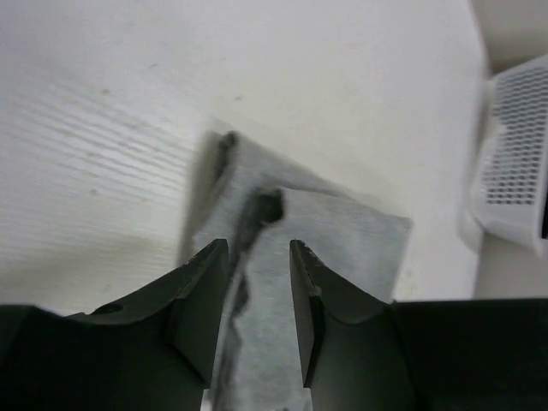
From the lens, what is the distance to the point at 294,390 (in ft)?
0.815

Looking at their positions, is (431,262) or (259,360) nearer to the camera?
(259,360)

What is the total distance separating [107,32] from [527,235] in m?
0.656

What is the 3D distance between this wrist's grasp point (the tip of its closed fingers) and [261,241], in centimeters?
6.8

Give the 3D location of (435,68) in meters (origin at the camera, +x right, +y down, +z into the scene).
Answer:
(0.215, -0.181, 0.424)

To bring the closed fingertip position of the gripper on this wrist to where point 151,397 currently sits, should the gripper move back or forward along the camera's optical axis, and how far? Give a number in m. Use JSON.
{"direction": "back", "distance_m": 0.082}

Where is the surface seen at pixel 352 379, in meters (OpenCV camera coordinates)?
(0.014, 0.028, 0.054)

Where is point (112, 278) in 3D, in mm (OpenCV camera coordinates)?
(-73, 32, 157)

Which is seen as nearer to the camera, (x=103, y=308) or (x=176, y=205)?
(x=103, y=308)

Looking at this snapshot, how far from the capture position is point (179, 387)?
0.079 meters

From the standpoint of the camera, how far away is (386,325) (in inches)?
1.50

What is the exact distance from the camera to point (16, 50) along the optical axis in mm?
124

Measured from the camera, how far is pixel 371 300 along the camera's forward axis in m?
0.079

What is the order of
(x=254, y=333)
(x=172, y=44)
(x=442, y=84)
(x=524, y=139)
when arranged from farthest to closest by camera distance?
(x=524, y=139), (x=442, y=84), (x=254, y=333), (x=172, y=44)

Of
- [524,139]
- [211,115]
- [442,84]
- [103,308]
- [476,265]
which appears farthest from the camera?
[476,265]

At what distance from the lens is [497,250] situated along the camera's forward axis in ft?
2.394

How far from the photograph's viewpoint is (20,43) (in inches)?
4.91

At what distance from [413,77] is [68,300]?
1.302ft

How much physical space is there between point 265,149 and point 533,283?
740 millimetres

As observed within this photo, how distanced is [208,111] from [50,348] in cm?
16.4

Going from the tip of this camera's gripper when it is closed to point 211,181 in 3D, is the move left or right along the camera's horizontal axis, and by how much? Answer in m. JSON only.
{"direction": "left", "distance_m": 0.027}

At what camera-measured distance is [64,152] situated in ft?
0.454

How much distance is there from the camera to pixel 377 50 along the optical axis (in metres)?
0.315

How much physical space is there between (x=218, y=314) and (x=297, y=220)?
121 mm

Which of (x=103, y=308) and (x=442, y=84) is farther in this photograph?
(x=442, y=84)

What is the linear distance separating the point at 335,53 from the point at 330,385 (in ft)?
0.853

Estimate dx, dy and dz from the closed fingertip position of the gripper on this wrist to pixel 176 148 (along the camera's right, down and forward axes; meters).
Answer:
(-0.043, -0.049, 0.025)
